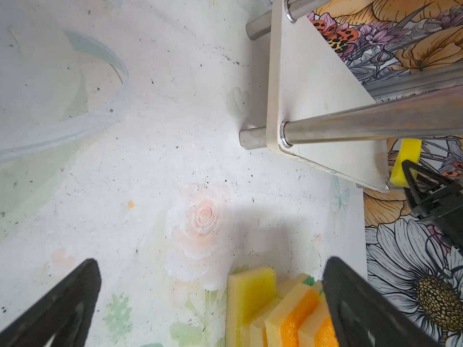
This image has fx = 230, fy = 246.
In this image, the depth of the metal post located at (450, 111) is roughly 16.3 centimeters.
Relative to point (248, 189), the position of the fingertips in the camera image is lower.
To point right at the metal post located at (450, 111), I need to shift 16.8 centimeters right and 3.3 centimeters up.
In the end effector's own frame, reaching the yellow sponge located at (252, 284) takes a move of 4.3 centimeters right, 16.8 centimeters down and 10.5 centimeters forward.
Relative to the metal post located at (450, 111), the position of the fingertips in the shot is lower.
